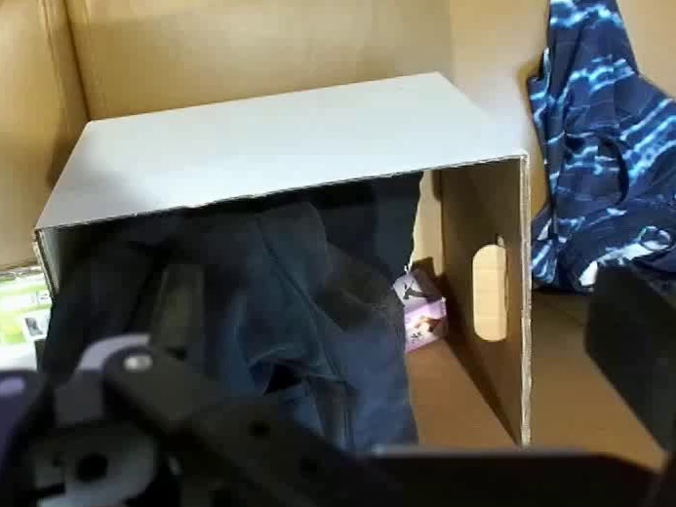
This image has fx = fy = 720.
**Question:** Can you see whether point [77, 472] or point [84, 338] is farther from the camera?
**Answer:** point [84, 338]

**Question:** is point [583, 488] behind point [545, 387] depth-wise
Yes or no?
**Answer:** no

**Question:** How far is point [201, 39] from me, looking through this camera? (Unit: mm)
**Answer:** 731 mm

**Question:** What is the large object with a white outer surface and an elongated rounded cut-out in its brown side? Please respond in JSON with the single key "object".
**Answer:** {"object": "cardboard box"}

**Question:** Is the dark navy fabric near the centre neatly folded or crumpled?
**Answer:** Crumpled

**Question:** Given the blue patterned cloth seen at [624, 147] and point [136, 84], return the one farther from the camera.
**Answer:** the blue patterned cloth seen at [624, 147]

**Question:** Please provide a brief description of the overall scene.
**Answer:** A white-topped cardboard box stands with its open side facing the camera, and dark fabric lies inside it along with a small purple and pink item. A blue patterned cloth rests to the right against a tan-brown background, and a green and white item is partly visible at the left edge. Dark, blurred parts of what appears to be a gripper occupy the foreground.

